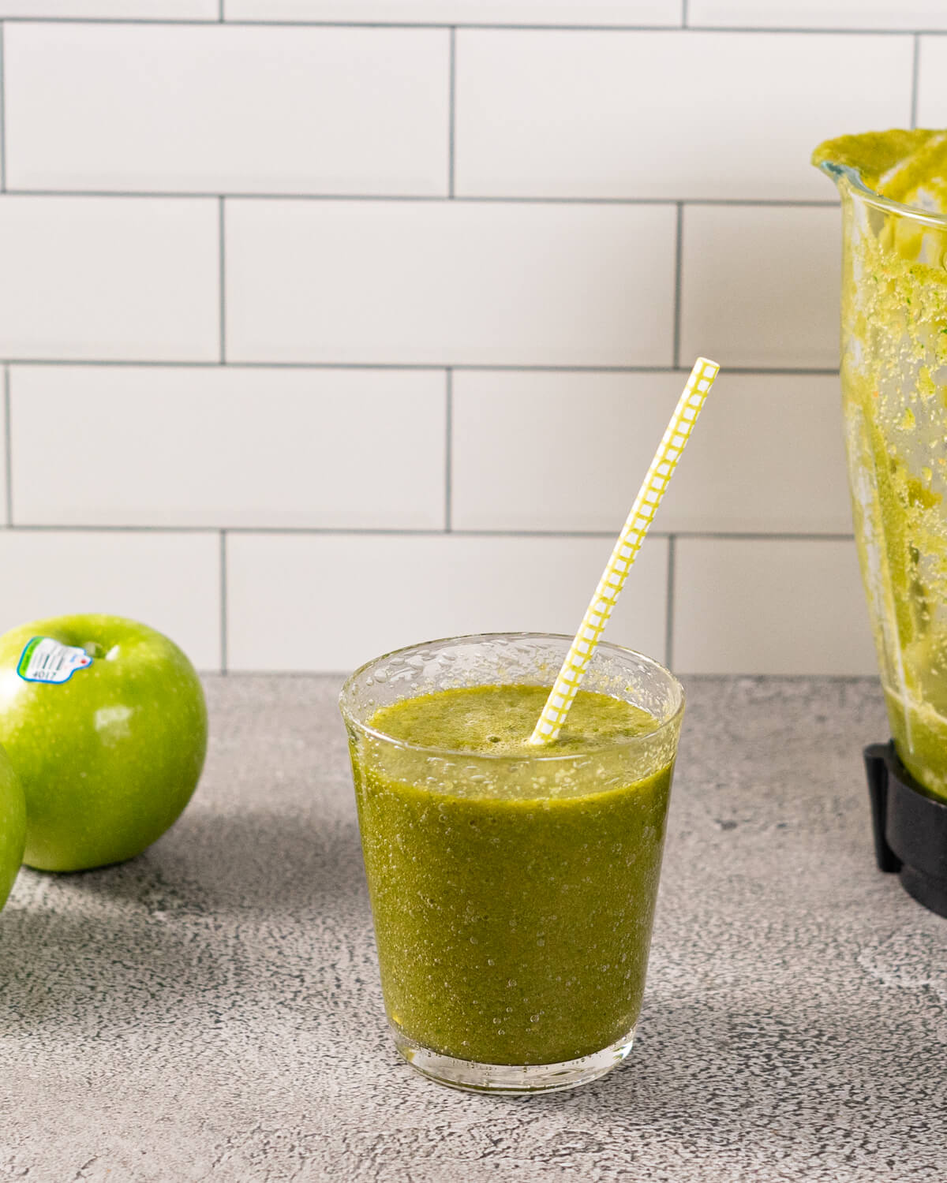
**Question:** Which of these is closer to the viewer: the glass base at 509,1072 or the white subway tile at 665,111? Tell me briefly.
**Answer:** That would be the glass base.

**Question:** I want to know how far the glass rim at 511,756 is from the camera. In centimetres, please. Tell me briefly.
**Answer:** 49.2 centimeters, roughly.

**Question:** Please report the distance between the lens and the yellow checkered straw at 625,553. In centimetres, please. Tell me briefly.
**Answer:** The yellow checkered straw at 625,553 sits about 50.2 centimeters away.

